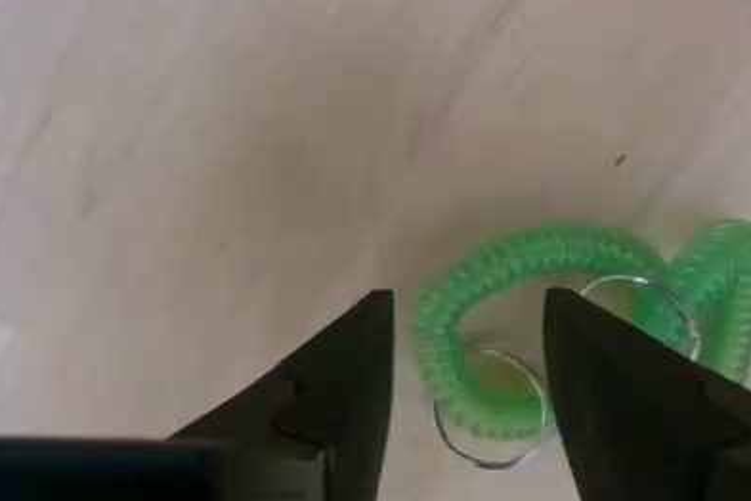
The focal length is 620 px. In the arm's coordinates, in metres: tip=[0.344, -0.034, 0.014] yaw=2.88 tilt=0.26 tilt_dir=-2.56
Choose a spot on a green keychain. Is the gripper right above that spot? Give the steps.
Green keychain: at (656, 314)
Where the gripper would land: (436, 300)
Gap right in the image ≈ 0.041 m
Gap up in the image ≈ -0.002 m
Image right, in the arm's axes = (cos(yaw), sin(yaw)) = (cos(2.88), sin(2.88)) = (-0.966, 0.259)
Image up, in the arm's axes = (-sin(yaw), cos(yaw)) = (-0.259, -0.966)
Move = gap right × image right + gap up × image up = 0.041 × (-0.966, 0.259) + (-0.002) × (-0.259, -0.966) = (-0.039, 0.013) m
Goal = tip + move = (0.344, -0.034) + (-0.039, 0.013) = (0.305, -0.021) m
Length of the move = √((-0.039)² + 0.013²) = 0.041 m
Lined up (within 0.02 m)? 0.041 ≥ 0.02, so no
